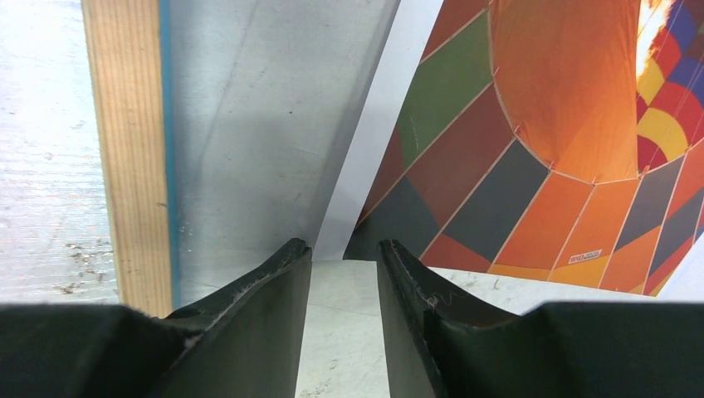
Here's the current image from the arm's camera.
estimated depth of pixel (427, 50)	13 cm.
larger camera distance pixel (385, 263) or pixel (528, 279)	Pixel (528, 279).
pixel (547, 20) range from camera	14 cm.
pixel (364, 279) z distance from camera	17 cm.
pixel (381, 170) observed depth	15 cm.
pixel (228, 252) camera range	14 cm.
